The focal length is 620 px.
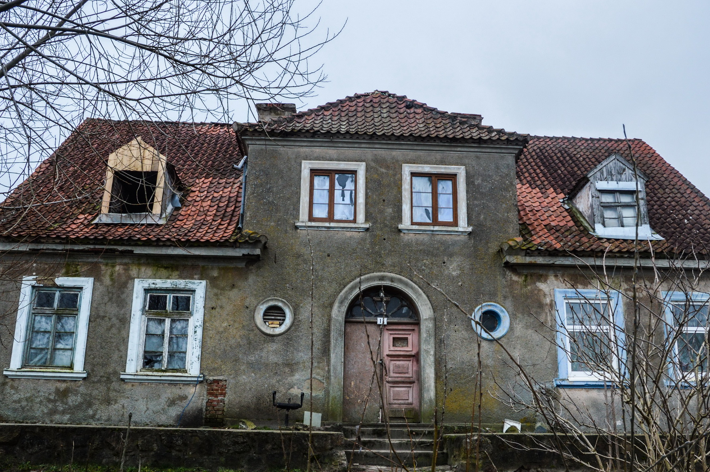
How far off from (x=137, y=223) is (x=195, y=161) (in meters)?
8.16

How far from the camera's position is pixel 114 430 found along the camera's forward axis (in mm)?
9372

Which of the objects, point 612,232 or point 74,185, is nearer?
point 74,185

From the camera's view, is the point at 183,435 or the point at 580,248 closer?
the point at 183,435

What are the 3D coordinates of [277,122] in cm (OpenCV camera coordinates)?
(-164, -239, 1328)

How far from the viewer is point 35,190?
4.99 m

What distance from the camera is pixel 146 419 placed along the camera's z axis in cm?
1156

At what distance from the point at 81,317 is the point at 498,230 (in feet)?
28.0

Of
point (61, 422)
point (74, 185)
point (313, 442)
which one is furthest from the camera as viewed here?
point (61, 422)

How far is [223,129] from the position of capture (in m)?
17.3

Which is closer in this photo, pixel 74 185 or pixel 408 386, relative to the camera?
pixel 74 185

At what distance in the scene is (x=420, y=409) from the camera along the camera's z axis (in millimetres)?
11941

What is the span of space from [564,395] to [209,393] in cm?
649

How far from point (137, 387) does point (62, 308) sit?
2.24 metres

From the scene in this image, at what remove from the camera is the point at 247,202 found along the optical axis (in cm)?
1294

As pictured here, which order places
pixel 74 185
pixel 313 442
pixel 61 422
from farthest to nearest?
pixel 61 422 > pixel 313 442 > pixel 74 185

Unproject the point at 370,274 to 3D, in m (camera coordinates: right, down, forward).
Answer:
(0.31, 0.78, 12.53)

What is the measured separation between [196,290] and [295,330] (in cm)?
212

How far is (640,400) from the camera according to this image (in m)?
3.64

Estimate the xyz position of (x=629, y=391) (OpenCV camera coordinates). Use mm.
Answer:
(2211, 1255, 4919)

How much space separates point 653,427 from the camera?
3.76 metres

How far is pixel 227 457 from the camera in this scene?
367 inches

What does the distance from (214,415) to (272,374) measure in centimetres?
131
